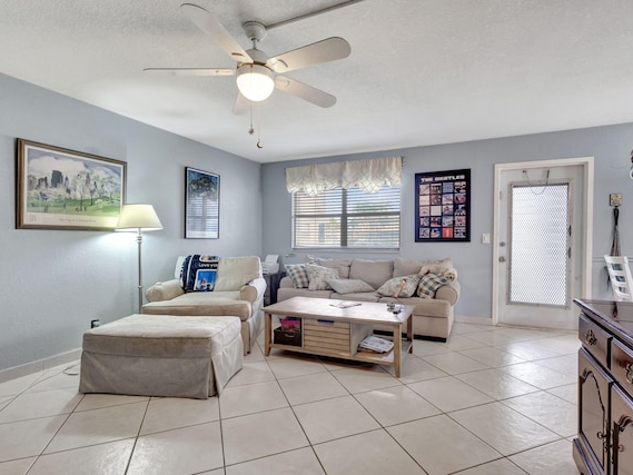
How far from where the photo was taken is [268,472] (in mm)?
1522

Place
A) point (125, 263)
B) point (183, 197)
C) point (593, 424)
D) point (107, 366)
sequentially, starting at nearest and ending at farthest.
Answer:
point (593, 424)
point (107, 366)
point (125, 263)
point (183, 197)

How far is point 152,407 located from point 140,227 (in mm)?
1655

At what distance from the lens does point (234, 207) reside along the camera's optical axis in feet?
16.1

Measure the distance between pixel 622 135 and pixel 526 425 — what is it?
3432 mm

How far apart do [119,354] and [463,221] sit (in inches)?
154

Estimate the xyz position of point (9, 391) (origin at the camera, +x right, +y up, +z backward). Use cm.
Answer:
(-220, -110, -241)

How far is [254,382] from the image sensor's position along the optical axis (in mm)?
2482

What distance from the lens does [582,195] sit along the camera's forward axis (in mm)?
3650

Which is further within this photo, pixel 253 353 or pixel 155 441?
pixel 253 353

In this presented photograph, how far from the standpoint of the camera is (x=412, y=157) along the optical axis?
4469mm

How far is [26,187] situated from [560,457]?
4017 millimetres

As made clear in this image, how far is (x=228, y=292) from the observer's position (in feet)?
12.0

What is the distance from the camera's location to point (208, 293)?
11.8ft

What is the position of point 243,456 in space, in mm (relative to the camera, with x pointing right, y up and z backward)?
(-364, -1091, -1633)

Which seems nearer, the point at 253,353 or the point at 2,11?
the point at 2,11

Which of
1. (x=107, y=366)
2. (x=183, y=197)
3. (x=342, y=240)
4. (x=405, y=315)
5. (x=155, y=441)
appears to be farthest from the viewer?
(x=342, y=240)

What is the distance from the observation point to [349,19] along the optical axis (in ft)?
5.97

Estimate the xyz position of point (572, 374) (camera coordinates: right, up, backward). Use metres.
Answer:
(2.08, -1.11, -2.57)

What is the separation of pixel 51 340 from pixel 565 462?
147 inches

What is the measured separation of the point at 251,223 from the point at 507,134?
378 centimetres

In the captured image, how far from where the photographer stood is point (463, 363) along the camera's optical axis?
2824mm
